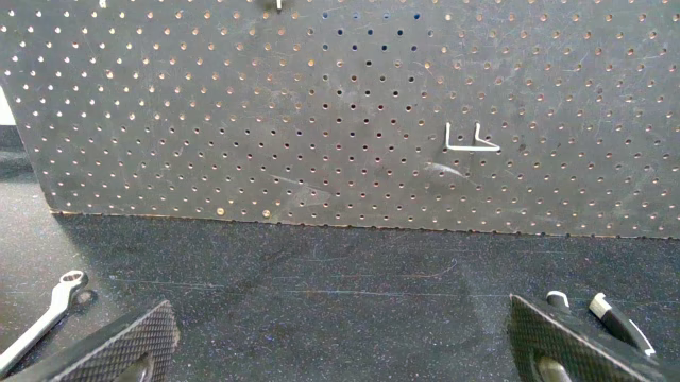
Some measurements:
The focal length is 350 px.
(1) Is the wrench right of the gripper or left of it?
Solution: Left
(2) Tell me how much farther the gripper must advance to line up with the wrench.
Solution: 0.158 m
(3) How far must the fingertips go to be at the pegboard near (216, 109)?
Solution: 0.287 m
